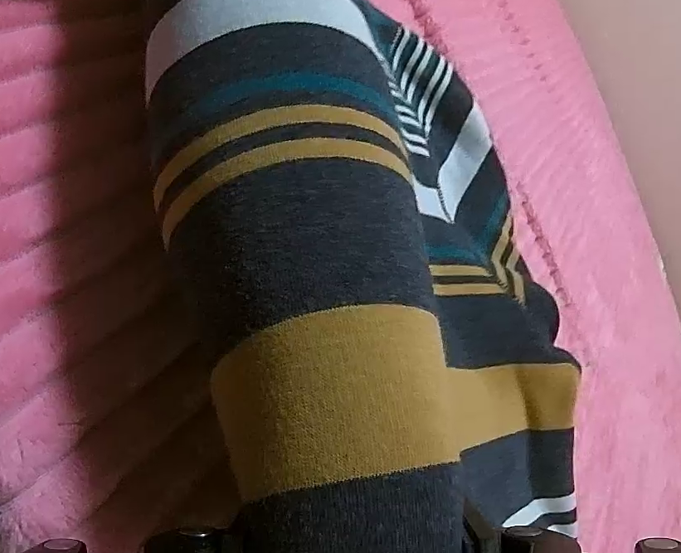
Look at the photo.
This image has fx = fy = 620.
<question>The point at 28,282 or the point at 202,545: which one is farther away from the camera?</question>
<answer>The point at 28,282</answer>
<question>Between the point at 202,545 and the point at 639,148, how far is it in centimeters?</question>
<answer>Around 144.1 cm</answer>
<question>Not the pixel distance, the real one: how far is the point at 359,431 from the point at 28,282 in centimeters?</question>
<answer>Around 8.9 cm</answer>
